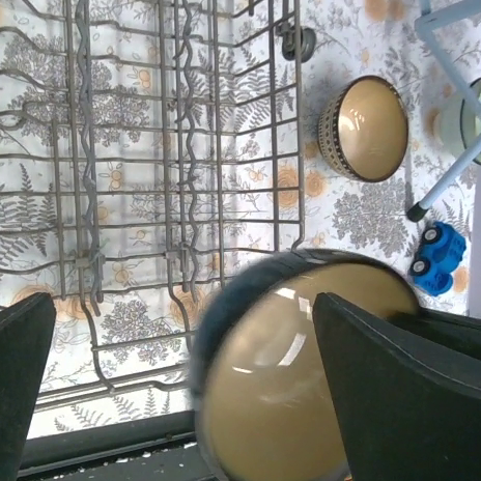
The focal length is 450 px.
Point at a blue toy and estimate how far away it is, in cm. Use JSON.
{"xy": [439, 252], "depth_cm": 59.5}
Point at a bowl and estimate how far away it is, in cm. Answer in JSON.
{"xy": [363, 119], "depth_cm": 50.8}
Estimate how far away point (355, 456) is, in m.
0.114
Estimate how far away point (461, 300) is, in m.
0.676
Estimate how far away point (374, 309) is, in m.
0.203
